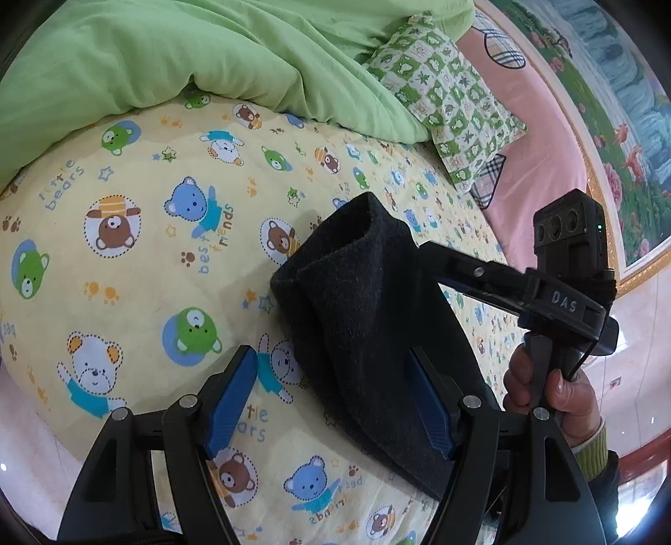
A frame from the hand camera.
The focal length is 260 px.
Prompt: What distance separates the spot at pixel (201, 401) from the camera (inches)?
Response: Looks like 2.8 in.

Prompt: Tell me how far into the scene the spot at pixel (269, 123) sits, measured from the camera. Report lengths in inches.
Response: It's roughly 7.8 in from the lens.

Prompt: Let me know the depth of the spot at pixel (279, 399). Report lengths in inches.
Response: 4.7 in.

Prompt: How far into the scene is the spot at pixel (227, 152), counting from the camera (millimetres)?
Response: Looks like 150 mm.

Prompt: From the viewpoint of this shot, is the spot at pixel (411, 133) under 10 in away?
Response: no

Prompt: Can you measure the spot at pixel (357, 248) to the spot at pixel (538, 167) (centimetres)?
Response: 62.9 cm

